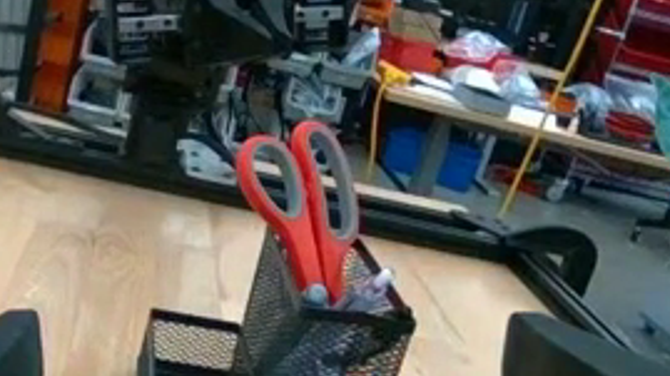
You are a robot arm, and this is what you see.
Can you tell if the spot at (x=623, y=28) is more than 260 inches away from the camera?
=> No
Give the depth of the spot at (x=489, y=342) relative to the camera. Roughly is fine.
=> 63 centimeters
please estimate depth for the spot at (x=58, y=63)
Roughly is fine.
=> 252 centimeters
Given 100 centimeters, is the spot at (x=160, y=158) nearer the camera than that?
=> Yes
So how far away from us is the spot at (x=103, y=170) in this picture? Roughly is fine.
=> 72 centimeters
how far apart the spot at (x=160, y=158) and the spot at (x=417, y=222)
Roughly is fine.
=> 26 centimeters
